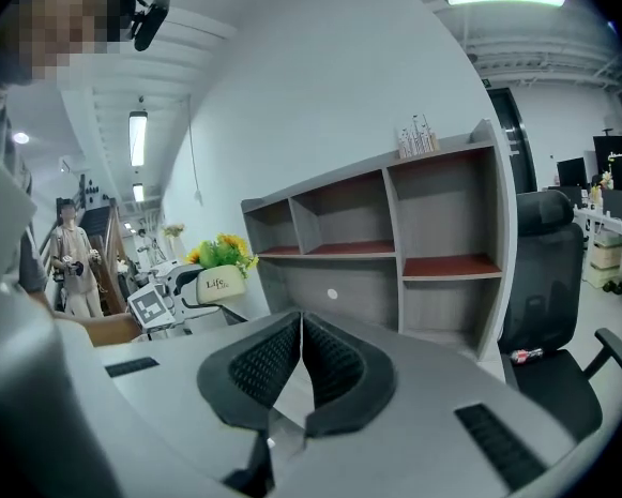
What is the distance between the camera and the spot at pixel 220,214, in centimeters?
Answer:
approximately 104.5 centimeters
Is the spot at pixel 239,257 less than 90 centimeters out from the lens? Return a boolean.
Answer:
true
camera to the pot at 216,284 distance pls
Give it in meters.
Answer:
approximately 0.324 meters
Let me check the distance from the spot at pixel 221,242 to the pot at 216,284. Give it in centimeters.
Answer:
approximately 11.0 centimeters
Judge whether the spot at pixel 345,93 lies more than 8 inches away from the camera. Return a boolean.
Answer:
true
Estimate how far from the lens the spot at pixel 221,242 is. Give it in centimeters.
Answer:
approximately 37.6 centimeters
